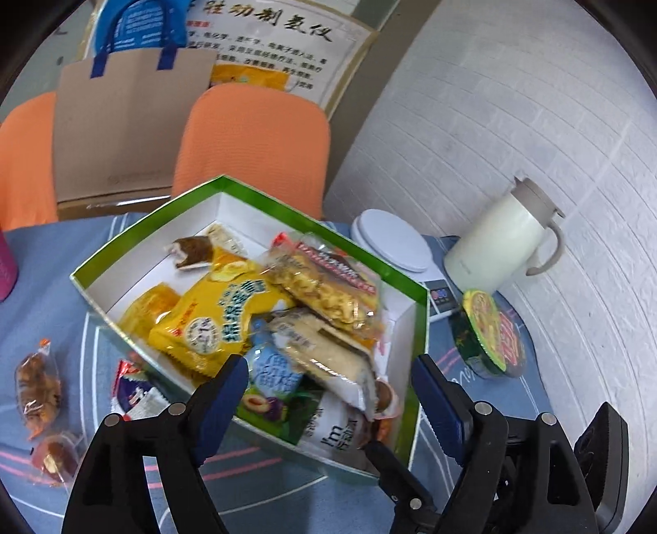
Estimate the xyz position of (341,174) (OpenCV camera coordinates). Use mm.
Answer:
(49, -478, 983)

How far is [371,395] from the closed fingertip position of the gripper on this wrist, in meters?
0.04

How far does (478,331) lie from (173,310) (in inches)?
13.80

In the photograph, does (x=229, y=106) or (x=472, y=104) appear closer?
(x=229, y=106)

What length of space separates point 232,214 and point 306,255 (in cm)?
14.4

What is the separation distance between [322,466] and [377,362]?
0.14 meters

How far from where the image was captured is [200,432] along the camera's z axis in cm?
6.3

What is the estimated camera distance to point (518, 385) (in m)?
0.35

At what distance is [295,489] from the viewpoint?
0.15m

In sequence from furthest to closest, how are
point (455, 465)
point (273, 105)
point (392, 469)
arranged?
1. point (273, 105)
2. point (455, 465)
3. point (392, 469)

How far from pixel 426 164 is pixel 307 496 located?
2.527ft

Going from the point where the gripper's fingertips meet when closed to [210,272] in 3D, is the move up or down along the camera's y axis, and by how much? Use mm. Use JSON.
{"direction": "up", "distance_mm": 47}

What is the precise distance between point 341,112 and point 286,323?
0.93m

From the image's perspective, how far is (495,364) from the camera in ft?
0.91

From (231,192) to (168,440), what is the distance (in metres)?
0.28

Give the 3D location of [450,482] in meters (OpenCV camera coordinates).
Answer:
(0.133, 0.213, 0.194)

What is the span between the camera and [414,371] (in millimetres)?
108

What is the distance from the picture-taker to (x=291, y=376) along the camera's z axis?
0.466 ft

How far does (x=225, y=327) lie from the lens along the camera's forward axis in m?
0.15

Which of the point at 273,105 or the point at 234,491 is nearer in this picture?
the point at 234,491

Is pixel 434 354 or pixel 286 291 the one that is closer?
pixel 286 291

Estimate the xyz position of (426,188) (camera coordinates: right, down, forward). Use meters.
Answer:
(0.274, -0.287, 0.643)

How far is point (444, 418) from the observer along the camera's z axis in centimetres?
7.6

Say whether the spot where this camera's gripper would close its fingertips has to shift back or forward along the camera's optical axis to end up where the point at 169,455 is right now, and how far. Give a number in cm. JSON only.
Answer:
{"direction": "back", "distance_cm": 8.2}

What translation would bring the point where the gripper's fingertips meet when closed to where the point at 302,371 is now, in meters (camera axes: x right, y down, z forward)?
(-0.016, 0.015, 0.015)

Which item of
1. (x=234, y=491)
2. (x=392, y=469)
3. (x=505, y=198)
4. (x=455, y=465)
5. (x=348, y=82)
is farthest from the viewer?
(x=348, y=82)

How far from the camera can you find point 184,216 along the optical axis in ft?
0.76
